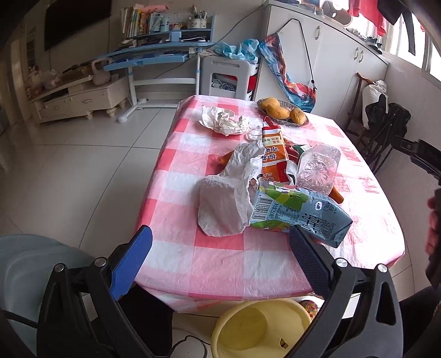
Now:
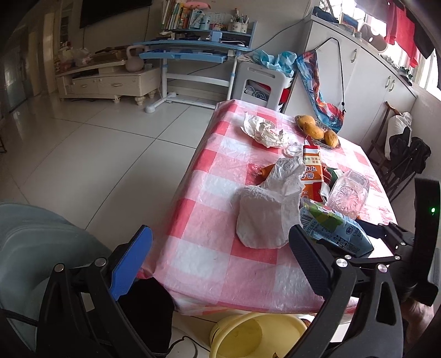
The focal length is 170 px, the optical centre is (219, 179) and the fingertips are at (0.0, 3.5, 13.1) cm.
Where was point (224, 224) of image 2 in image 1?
[186, 217]
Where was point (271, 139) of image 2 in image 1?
[229, 127]
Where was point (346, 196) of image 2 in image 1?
[314, 170]
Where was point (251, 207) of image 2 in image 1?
[209, 196]
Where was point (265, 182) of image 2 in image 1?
[225, 170]
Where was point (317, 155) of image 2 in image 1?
[278, 135]
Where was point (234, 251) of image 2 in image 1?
[198, 242]
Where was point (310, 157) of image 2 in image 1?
[270, 138]
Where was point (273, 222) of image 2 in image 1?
[231, 208]
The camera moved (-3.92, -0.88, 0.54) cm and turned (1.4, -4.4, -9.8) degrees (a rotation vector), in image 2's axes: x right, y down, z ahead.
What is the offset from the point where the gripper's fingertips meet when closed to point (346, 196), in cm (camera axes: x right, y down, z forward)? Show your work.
Same point in image 1: (314, 170)
Lens distortion: too large to triangulate
Depth by eye ≈ 20.3 cm
Right of the camera ≈ 19.0 cm
Down from the camera ≈ 2.6 cm
Offset = (right, down, depth) - fingertips = (19.0, 2.6, 20.3) - (0.0, 3.5, 13.1) = (19.0, -0.9, 7.2) cm
If I closed now, would that point be between the fingertips? no
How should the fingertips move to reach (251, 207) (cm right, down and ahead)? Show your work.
Same point in image 1: (209, 196)
Lens distortion: small
With the camera's turn undone = (209, 196) rotated by (-1.4, 4.4, 9.8) degrees = (219, 199)
Parallax in x = 219 - 251 = -32 px
Pixels from centre = 219 - 219 = 0 px
Depth = (focal length * move right - pixels from centre * move ahead) / parallax = (170 * (-3.92) - 0 * 0.54) / (-32) = (-666.4 - 0) / (-32) = -666.4 / (-32) = 20.8 cm
Right of the camera = (x - centre x) * depth / focal length = (251 - 219) * 20.8 / 170 = 3.9 cm
Down from the camera = (y - centre y) * depth / focal length = (207 - 179) * 20.8 / 170 = 3.4 cm
Offset = (right, down, depth) - fingertips = (3.9, 3.4, 20.8) - (0.0, 3.5, 13.1) = (3.9, -0.1, 7.7) cm
If I closed now, would that point be between the fingertips? no
